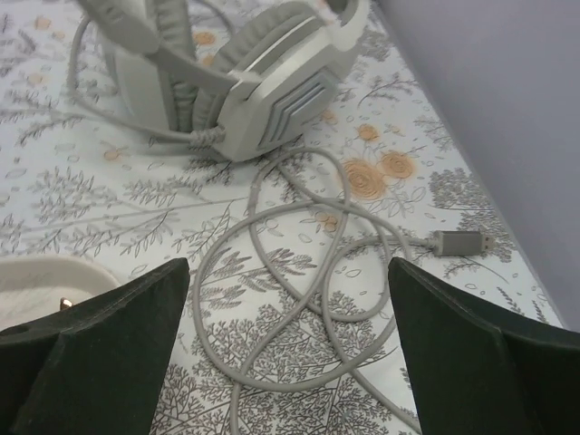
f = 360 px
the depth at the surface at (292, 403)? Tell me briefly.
Depth: 18.3cm.
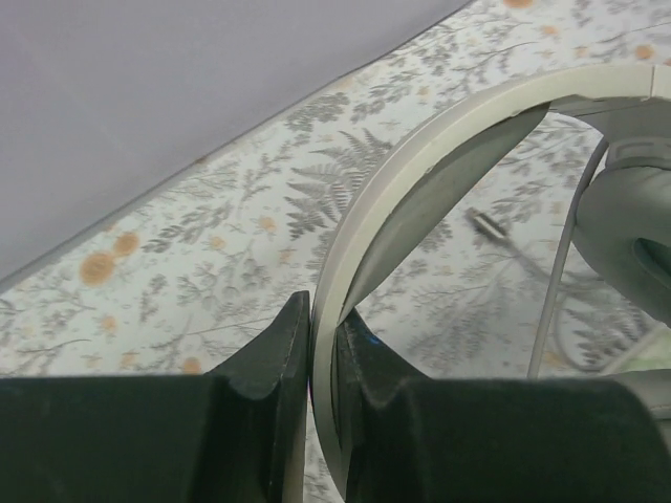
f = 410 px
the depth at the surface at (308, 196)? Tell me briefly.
Depth: 45.2cm.
